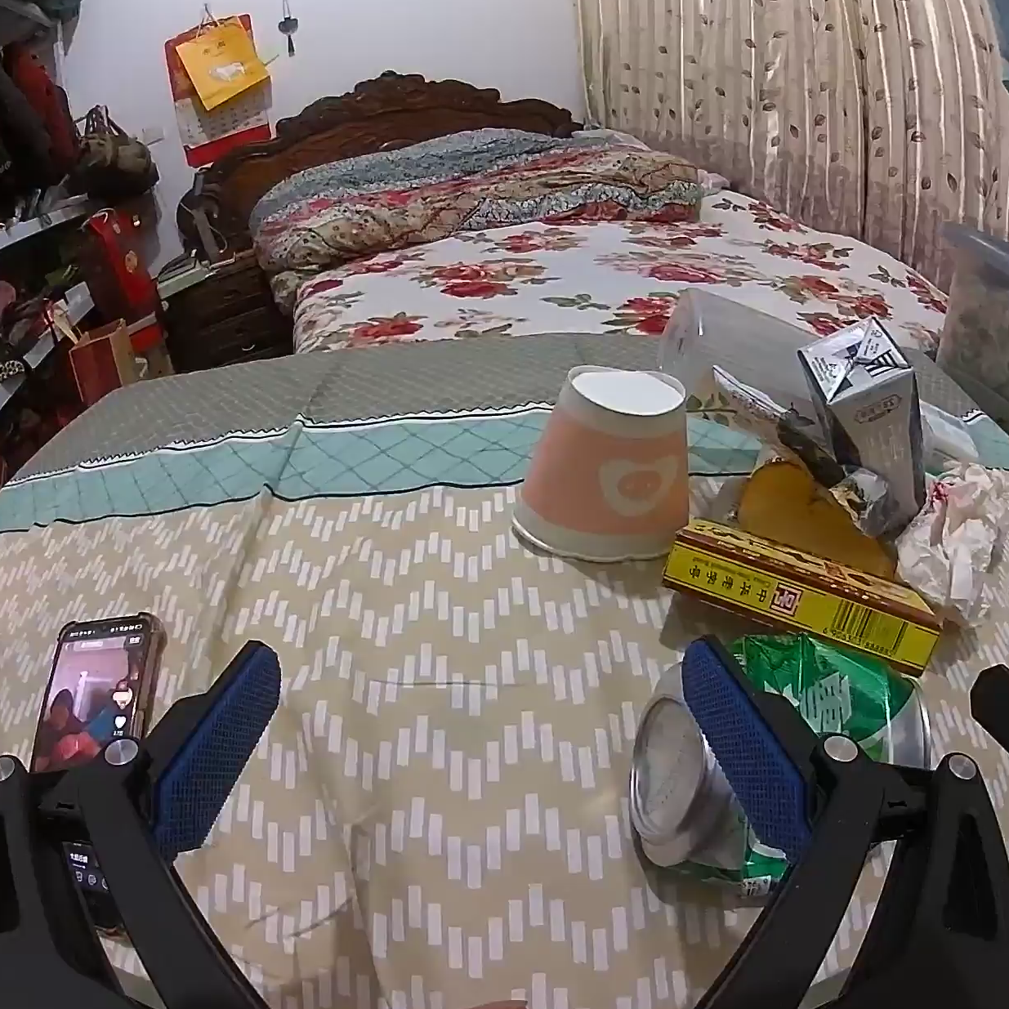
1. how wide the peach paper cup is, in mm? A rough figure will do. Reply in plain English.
A gripper closing on the peach paper cup needs an opening of about 72 mm.
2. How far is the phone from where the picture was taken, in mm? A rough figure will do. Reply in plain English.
The camera's distance to the phone comes out to 177 mm.
